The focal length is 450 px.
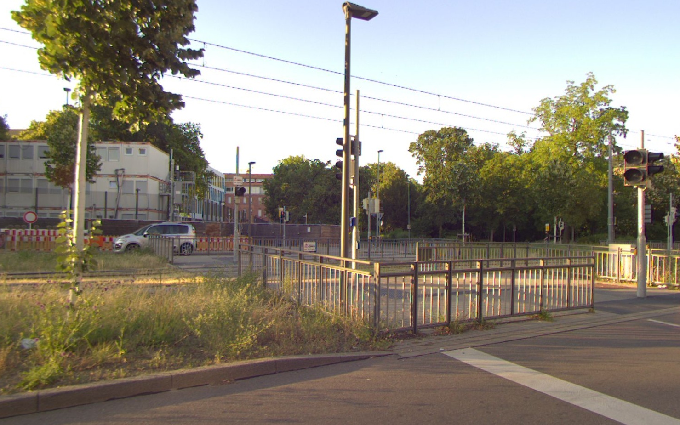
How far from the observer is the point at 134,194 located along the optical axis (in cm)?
3856

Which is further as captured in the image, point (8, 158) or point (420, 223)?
point (420, 223)

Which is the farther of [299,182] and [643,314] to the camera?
[299,182]

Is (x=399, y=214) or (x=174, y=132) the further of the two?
(x=399, y=214)

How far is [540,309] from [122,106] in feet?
22.5

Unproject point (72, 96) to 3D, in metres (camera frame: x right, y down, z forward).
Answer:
(-3.27, -1.37, 5.37)

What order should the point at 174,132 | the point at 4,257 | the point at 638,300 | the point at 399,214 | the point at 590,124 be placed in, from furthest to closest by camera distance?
the point at 399,214 → the point at 174,132 → the point at 590,124 → the point at 4,257 → the point at 638,300

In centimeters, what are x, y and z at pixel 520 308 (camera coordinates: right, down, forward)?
(280, 144, 721)

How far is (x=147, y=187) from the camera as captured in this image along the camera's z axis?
1530 inches

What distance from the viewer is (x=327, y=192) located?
158 feet

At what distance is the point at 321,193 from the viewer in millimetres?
47633

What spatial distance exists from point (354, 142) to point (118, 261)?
9.54 meters

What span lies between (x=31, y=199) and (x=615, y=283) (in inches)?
1672

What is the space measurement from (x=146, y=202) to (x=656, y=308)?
38.1 metres

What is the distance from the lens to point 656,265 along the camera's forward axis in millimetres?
13880

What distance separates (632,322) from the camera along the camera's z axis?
23.5ft

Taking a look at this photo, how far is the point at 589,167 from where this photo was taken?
61359 mm

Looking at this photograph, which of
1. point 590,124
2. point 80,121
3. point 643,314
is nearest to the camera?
point 80,121

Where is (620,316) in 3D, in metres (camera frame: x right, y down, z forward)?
(4.48, 1.61, 7.52)

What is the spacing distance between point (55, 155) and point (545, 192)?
29.9m

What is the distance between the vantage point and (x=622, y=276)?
43.1ft

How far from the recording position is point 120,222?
32.0 m

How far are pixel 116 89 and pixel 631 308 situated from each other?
29.3 feet
